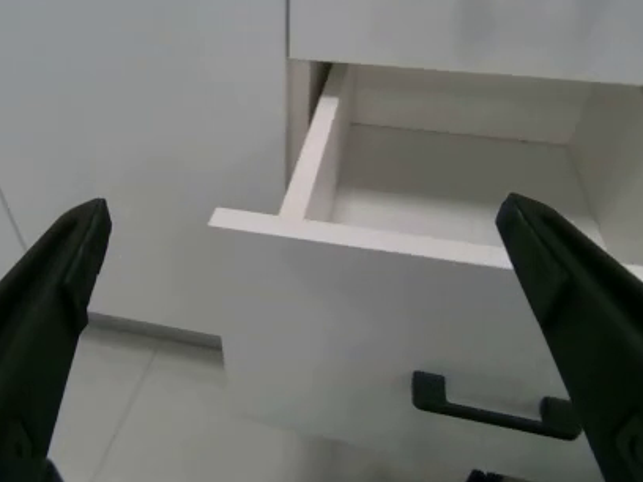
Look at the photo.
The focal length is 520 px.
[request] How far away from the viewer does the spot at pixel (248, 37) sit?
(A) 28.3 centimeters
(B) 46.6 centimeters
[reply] (B)
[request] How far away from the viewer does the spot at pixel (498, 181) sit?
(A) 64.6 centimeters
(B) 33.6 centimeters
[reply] (A)
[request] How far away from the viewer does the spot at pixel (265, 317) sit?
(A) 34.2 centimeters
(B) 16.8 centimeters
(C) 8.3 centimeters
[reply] (A)
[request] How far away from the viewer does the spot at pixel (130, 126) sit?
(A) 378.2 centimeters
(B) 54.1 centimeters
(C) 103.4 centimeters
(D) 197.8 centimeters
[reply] (B)
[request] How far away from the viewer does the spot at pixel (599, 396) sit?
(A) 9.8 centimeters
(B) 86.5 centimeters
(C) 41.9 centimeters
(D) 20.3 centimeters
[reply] (A)
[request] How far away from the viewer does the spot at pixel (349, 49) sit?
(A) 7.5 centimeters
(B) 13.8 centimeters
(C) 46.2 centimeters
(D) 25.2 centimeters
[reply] (C)
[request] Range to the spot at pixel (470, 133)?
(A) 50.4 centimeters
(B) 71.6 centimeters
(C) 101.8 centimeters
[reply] (B)
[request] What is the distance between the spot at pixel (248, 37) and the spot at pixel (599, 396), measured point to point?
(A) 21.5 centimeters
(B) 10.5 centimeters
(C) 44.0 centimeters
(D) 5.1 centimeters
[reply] (C)
